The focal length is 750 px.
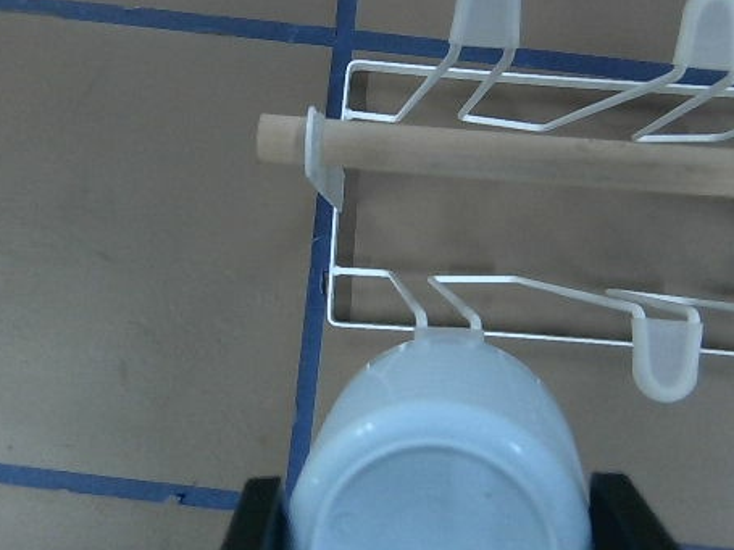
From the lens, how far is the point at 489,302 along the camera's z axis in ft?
1.242

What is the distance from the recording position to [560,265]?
378 millimetres

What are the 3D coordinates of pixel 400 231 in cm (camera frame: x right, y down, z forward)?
(1.7, -2.2, 38.0)

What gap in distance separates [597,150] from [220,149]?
0.753 feet

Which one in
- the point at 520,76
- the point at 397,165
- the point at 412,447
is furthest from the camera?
the point at 520,76

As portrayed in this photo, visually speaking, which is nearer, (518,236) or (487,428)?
(487,428)

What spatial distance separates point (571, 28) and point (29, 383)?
0.332 metres

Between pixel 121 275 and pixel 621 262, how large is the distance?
0.255m

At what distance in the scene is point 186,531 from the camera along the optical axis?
38.6 cm

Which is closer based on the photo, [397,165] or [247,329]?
[397,165]

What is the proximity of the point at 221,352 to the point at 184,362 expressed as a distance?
0.064ft

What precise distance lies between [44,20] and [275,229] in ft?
0.534

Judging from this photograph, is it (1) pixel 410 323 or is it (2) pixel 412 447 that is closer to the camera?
(2) pixel 412 447

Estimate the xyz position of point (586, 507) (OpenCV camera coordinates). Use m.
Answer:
(0.042, 0.044, 0.143)

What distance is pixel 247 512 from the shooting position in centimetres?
14.0

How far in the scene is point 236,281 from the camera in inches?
15.10

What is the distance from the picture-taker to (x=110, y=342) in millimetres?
386

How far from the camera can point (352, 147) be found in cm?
20.6

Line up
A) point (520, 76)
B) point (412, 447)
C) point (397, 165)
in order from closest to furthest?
point (412, 447)
point (397, 165)
point (520, 76)

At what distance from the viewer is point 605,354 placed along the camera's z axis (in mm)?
378

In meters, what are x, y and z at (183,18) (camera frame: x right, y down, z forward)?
(-0.095, -0.133, 0.382)

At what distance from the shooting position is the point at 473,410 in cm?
14.1

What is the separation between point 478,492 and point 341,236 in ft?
0.829
